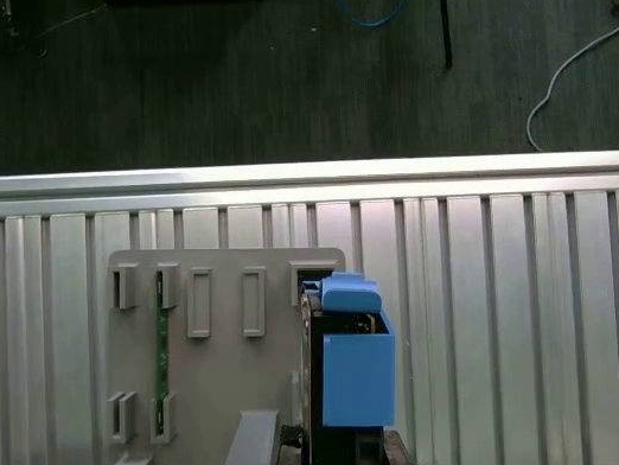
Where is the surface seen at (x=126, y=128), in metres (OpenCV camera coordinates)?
(-0.486, -0.275, 1.251)

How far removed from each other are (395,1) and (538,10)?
405 millimetres

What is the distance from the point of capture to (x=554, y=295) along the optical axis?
0.42m

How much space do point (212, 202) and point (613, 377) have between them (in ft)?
1.30

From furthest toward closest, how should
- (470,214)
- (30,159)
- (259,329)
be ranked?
1. (30,159)
2. (470,214)
3. (259,329)

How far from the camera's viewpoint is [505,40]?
1.30m

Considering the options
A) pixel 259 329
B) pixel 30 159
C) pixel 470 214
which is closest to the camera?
pixel 259 329

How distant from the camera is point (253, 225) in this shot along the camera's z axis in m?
0.42

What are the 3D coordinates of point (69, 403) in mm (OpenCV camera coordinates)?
(-211, 151, 407)

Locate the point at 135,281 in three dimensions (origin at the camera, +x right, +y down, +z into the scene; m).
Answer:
(-0.149, 0.042, 0.401)

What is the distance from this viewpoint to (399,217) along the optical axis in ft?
1.40

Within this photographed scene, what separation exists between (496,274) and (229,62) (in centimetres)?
105.3

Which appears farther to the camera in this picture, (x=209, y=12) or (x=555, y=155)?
(x=209, y=12)

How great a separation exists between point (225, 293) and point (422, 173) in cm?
20.5

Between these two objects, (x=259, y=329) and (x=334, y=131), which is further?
(x=334, y=131)

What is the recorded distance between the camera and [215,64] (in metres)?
1.27

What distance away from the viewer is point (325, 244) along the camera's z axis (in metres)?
0.42

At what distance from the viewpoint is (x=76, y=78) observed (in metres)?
1.26

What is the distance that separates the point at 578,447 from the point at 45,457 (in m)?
0.47

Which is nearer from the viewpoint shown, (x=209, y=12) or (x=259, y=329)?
(x=259, y=329)

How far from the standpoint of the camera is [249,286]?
40.2 cm

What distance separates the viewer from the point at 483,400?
1.357ft

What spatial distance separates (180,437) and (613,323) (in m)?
0.40
